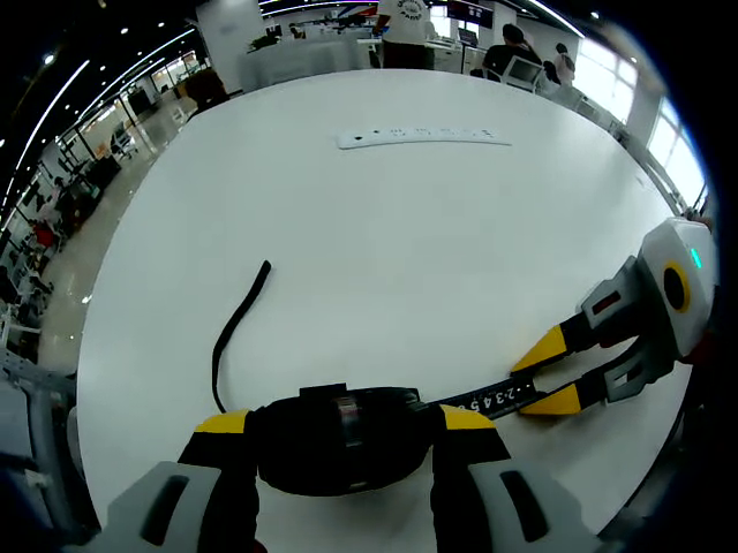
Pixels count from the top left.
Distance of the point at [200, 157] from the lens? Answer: 35.8 centimeters
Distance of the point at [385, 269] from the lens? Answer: 20.4 centimeters
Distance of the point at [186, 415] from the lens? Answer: 15.8 centimeters
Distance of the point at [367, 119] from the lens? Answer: 33.9 centimeters
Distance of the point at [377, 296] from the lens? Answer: 19.3 centimeters
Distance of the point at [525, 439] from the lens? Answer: 12.8 centimeters
